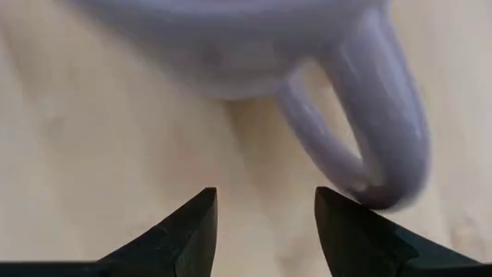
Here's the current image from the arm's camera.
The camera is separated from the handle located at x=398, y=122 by 7.7 cm.
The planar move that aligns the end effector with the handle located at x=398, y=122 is 3.0 cm to the right and 3.5 cm up.
